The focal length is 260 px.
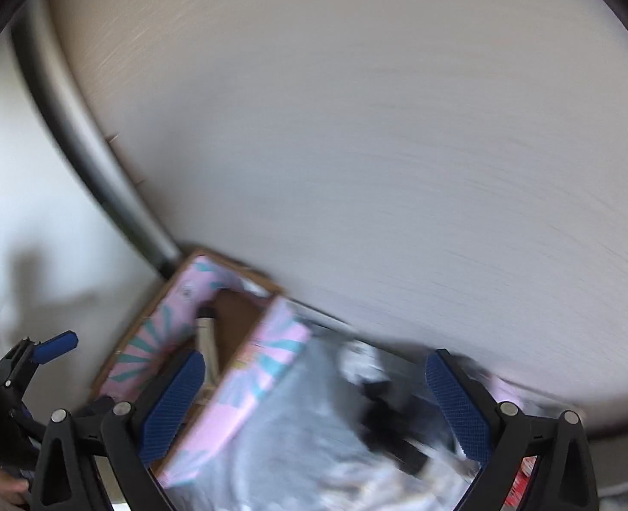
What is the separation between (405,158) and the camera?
0.13 meters

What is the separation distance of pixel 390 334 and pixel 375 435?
11.8 cm

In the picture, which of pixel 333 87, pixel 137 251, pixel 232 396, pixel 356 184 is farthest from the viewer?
pixel 137 251

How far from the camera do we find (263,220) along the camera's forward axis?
24.3 centimetres

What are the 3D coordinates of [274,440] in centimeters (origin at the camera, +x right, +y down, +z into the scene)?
(-5.0, 23.0, 26.8)

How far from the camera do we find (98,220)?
10.63 inches

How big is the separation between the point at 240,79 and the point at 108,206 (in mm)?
296

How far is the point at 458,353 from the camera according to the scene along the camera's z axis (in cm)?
23.8

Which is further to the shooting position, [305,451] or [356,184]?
[305,451]

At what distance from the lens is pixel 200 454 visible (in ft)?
0.72

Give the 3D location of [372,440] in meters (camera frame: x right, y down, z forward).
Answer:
(0.065, 0.202, 0.233)

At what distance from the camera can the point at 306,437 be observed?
0.879 ft

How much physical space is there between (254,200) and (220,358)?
0.777 feet

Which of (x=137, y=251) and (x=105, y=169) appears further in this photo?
(x=137, y=251)

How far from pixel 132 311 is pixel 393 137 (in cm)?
42.7

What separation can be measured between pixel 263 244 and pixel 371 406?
0.732 ft

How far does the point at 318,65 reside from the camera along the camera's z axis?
0.11 meters

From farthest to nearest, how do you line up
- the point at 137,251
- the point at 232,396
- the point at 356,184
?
the point at 137,251
the point at 232,396
the point at 356,184

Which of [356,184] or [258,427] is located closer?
[356,184]

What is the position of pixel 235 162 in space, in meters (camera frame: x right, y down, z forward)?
(-0.063, -0.075, 0.196)

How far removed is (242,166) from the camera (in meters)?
0.20

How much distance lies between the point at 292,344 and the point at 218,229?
17.0cm

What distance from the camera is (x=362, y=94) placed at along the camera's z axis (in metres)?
0.12
